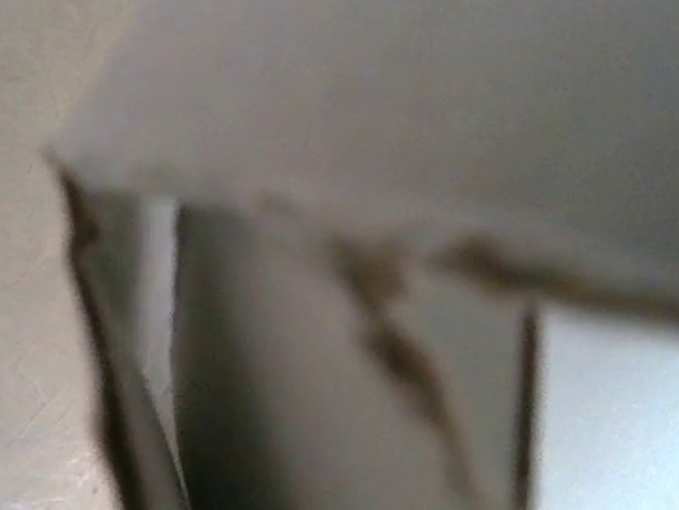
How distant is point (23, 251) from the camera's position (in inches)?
7.33

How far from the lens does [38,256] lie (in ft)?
0.621

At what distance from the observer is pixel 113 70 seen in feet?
0.653

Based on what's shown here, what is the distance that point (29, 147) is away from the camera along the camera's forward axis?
18.5 centimetres

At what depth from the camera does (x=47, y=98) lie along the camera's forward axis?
188 millimetres

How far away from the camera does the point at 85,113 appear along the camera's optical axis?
19.5cm

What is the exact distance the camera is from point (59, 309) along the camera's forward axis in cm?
19.4

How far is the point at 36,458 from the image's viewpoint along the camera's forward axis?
0.193 m

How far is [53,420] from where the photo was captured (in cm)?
19.6

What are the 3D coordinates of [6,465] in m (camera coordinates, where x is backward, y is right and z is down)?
(-0.187, -0.090, 0.057)
